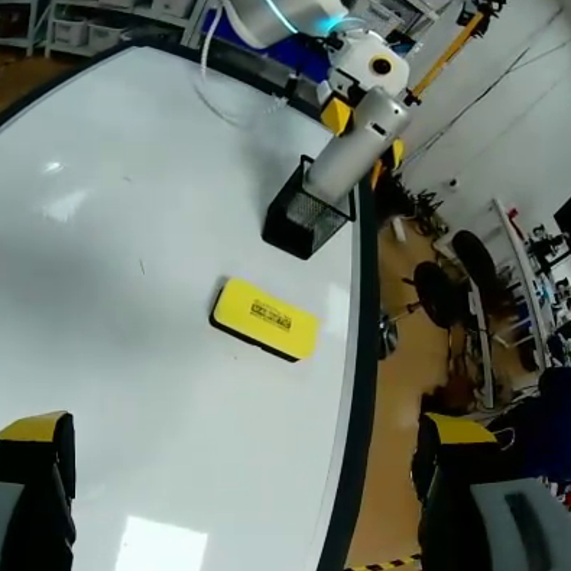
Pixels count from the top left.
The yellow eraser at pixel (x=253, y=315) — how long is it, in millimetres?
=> 115 mm
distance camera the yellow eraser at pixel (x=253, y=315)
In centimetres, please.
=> 30.4 cm
